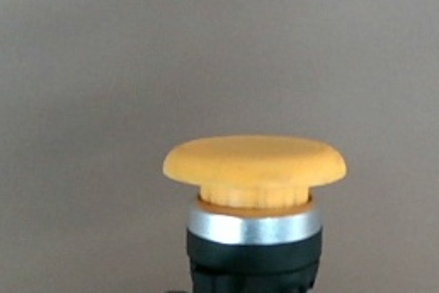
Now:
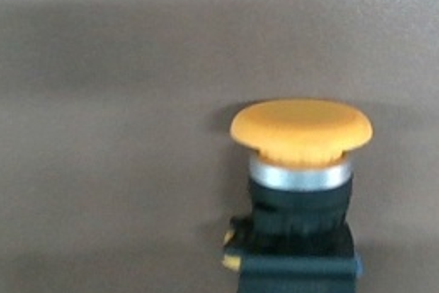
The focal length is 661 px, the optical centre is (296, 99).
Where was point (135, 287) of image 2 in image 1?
[276, 80]
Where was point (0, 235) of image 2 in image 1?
[206, 69]
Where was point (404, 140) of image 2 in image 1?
out of view
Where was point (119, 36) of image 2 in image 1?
out of view
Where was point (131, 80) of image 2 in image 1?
out of view
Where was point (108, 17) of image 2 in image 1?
out of view
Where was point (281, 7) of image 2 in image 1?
out of view
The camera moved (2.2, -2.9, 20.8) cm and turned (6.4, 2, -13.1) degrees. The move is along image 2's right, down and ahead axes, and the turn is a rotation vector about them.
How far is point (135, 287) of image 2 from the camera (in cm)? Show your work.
Match in image 1: (276, 80)
Lens distortion: small
Corrected for the turn = (276, 80) rotated by (-6.4, -2, 13.1) degrees = (249, 147)
Disparity in y = 147 − 287 = -140 px
Pixels from centre = 147 − 99 = 48 px
Depth = (focal length × move down − pixels from centre × move ahead) / disparity = (661 × (-2.9) − 48 × 20.8) / (-140) = (-1916.9 − 998.4) / (-140) = -2915.3 / (-140) = 20.8 cm
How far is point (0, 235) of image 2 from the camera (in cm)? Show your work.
Match in image 1: (206, 69)
Lens distortion: small
Corrected for the turn = (206, 69) rotated by (-6.4, -2, 13.1) degrees = (183, 120)
Disparity in x = 183 − 0 = 183 px
Pixels from centre = 183 − 296 = -113 px
Depth = (focal length × move right − pixels from centre × move ahead) / disparity = (661 × 2.2 − (-113) × 20.8) / 183 = (1454.2 − (-2350.4)) / 183 = 3804.6 / 183 = 20.8 cm
